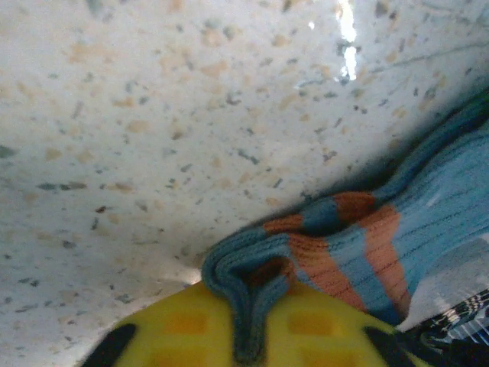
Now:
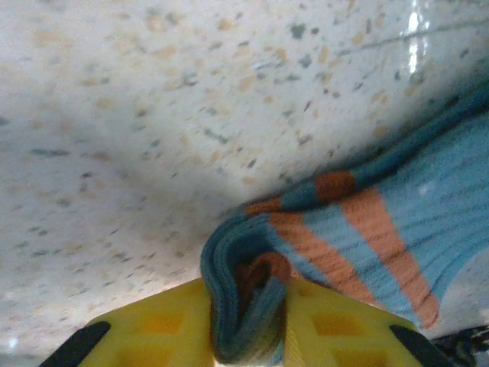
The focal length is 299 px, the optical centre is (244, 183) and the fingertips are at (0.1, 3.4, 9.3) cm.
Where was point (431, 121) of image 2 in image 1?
[435, 133]
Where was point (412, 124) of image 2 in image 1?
[419, 136]
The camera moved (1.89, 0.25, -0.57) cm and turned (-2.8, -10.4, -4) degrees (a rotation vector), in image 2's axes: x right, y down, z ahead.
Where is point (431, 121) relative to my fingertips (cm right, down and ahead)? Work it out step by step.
Match in image 1: (435, 133)
Lens distortion: small
Corrected for the turn = (435, 133) rotated by (2.8, 10.4, 4) degrees = (529, 127)
Parallax in x = 529 - 431 = 98 px
Pixels from centre = 529 - 244 = 285 px
Depth = (focal length · move right - pixels from centre · move ahead) / parallax = (299 · 1.89 - 285 · (-0.57)) / 98 = (565.11 - (-162.45)) / 98 = 727.56 / 98 = 7.4 cm
Right of the camera = (x - centre x) · depth / focal length = (431 - 244) · 7.4 / 299 = 4.6 cm
Down from the camera = (y - centre y) · depth / focal length = (121 - 183) · 7.4 / 299 = -1.5 cm
Offset = (right, down, depth) - fingertips = (4.6, -1.5, 7.4) - (0.1, 3.4, 9.3) = (4.5, -4.9, -1.9) cm
Between the fingers? no
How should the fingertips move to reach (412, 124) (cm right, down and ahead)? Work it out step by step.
Match in image 1: (419, 136)
Lens distortion: small
Corrected for the turn = (419, 136) rotated by (2.8, 10.4, 4) degrees = (508, 129)
Parallax in x = 508 - 412 = 96 px
Pixels from centre = 508 - 244 = 264 px
Depth = (focal length · move right - pixels from centre · move ahead) / parallax = (299 · 1.89 - 264 · (-0.57)) / 96 = (565.11 - (-150.48)) / 96 = 715.59 / 96 = 7.5 cm
Right of the camera = (x - centre x) · depth / focal length = (412 - 244) · 7.5 / 299 = 4.2 cm
Down from the camera = (y - centre y) · depth / focal length = (124 - 183) · 7.5 / 299 = -1.5 cm
Offset = (right, down, depth) - fingertips = (4.2, -1.5, 7.5) - (0.1, 3.4, 9.3) = (4.1, -4.9, -1.8) cm
Between the fingers? no
